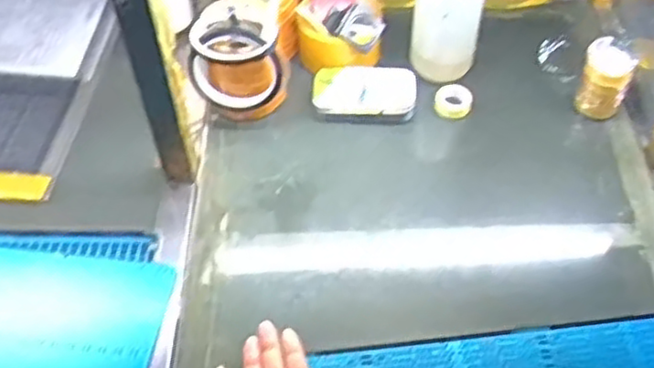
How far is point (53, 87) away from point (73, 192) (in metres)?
0.177

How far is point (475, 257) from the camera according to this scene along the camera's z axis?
0.876 meters

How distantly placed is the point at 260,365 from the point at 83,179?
1.474ft

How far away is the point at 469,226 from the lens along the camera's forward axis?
83.8 centimetres

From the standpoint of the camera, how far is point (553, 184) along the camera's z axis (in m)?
0.783

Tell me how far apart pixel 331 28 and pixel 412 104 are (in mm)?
128

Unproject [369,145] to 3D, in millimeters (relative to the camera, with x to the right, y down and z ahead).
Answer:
(50, -44, 829)

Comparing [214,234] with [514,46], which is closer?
[214,234]

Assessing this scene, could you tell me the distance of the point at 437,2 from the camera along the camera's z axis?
2.440 ft

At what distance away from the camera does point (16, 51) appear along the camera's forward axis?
2.904ft

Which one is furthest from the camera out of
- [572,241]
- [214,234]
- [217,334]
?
[572,241]

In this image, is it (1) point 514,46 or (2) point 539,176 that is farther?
(1) point 514,46

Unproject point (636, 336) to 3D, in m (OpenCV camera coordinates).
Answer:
(0.277, 0.137, 0.634)

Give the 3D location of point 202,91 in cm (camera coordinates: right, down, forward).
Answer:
(-13.1, -9.8, 77.5)

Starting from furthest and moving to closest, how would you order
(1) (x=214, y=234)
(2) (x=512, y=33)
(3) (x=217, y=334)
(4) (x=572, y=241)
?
(2) (x=512, y=33) → (4) (x=572, y=241) → (1) (x=214, y=234) → (3) (x=217, y=334)

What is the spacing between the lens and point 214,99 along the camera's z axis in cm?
78.5

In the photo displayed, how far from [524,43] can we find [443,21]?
6.43 inches

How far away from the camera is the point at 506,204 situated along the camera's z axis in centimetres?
81.2

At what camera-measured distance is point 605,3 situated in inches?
36.04

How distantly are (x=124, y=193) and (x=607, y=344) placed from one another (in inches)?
24.67

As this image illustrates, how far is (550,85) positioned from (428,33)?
180 millimetres

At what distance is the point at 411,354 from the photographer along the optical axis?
24.76 inches

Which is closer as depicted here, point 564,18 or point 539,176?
point 539,176
